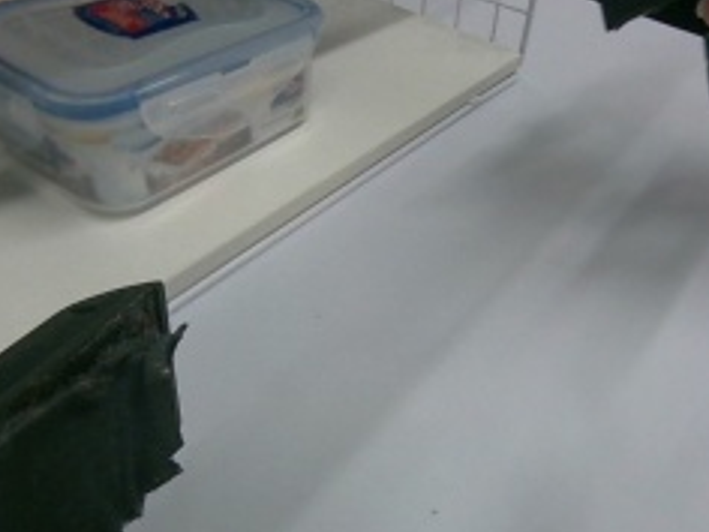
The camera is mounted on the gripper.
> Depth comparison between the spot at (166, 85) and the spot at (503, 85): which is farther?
The spot at (503, 85)
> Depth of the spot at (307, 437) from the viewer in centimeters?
20.1 cm
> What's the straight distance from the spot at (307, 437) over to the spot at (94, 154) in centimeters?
11.8 cm
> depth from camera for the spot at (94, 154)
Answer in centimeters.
23.0 cm
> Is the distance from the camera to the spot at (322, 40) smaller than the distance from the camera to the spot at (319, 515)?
No
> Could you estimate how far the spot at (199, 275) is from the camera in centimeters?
24.1 cm
